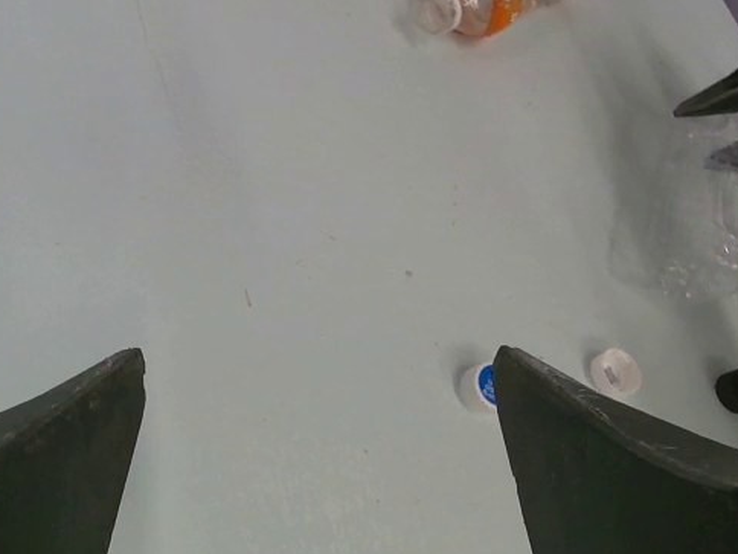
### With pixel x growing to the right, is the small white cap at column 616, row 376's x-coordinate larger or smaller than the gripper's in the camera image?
larger

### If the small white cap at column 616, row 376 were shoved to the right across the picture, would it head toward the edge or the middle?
the edge

